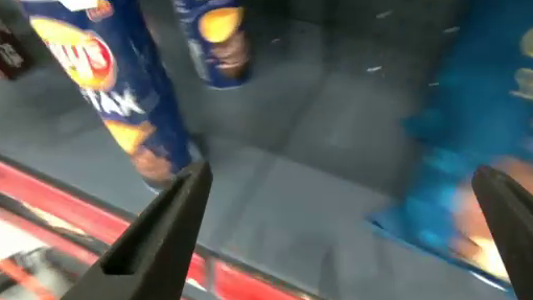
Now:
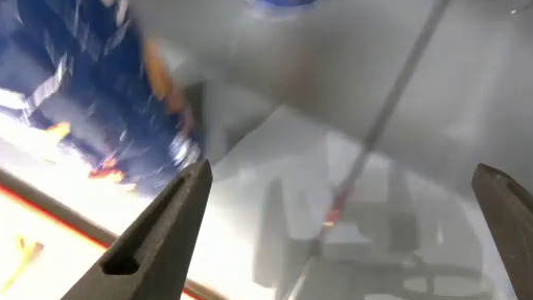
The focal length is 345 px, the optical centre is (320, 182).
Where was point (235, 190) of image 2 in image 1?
hidden
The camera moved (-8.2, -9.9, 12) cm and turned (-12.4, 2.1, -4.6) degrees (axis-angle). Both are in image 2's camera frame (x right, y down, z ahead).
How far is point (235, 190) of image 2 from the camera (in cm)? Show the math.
In image 1: hidden, so can't triangulate
Estimated depth ≈ 22.1 cm
